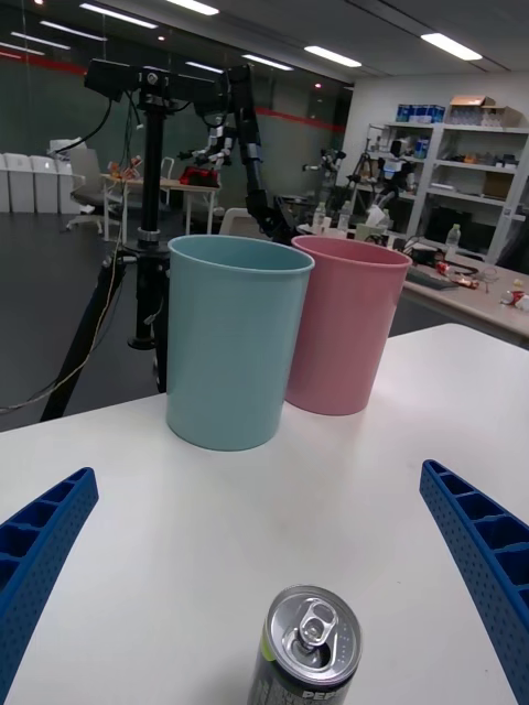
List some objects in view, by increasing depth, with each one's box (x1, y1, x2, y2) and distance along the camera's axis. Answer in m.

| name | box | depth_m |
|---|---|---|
| soda can | [248, 585, 363, 705] | 0.222 |
| light blue trash bin | [166, 236, 314, 451] | 0.428 |
| pink trash bin | [285, 236, 411, 415] | 0.532 |
| black tripod | [41, 72, 176, 421] | 0.841 |
| black keyboard | [406, 268, 457, 290] | 1.886 |
| office chair | [219, 208, 268, 240] | 1.956 |
| plastic bottle | [446, 224, 461, 258] | 2.454 |
| plastic bottle | [312, 202, 326, 235] | 2.640 |
| plastic bottle | [337, 200, 353, 235] | 2.957 |
| office chair | [66, 148, 122, 235] | 5.346 |
| cardboard box | [483, 172, 512, 200] | 6.445 |
| metal shelf | [435, 160, 517, 175] | 6.458 |
| cardboard box | [445, 96, 523, 128] | 6.476 |
| metal shelf | [427, 187, 506, 207] | 6.805 |

